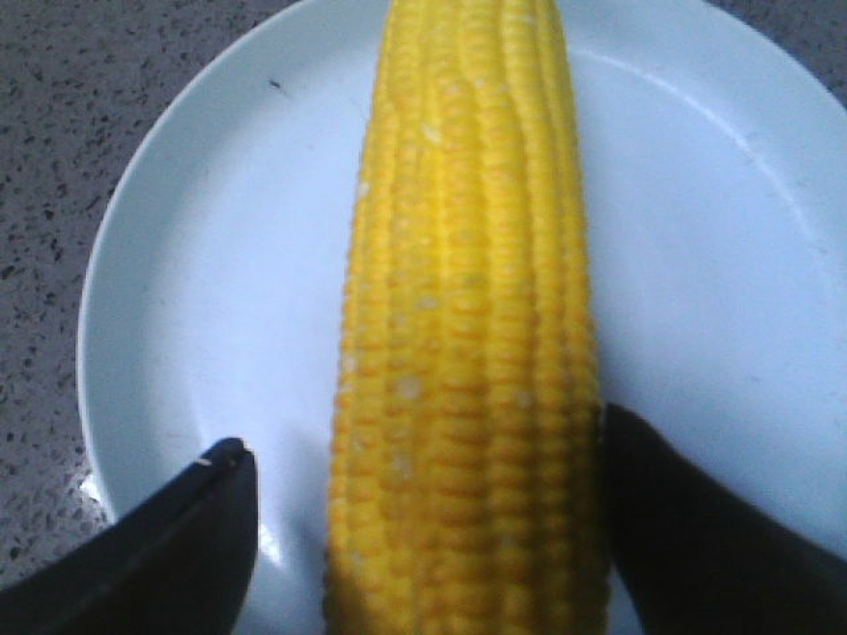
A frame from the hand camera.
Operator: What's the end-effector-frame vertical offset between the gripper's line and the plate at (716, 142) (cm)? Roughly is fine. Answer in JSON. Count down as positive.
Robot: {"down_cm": -5}
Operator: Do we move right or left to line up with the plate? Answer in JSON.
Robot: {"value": "right"}
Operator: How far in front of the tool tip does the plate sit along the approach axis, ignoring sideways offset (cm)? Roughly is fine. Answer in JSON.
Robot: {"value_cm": 8}
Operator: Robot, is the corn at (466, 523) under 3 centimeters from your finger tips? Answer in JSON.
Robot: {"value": true}
